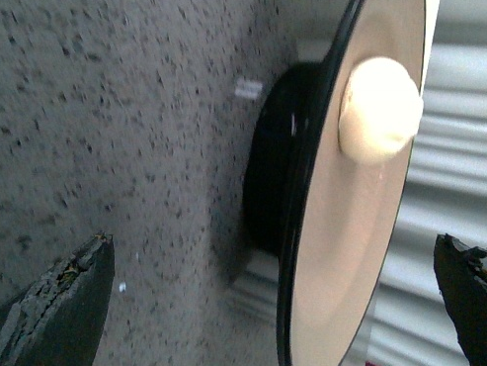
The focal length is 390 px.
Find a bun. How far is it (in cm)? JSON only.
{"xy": [379, 109], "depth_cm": 19.5}
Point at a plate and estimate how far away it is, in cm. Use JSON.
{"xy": [333, 243], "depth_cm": 25.1}
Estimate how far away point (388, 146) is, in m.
0.203
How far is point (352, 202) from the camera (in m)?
0.272
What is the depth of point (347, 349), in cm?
23.2
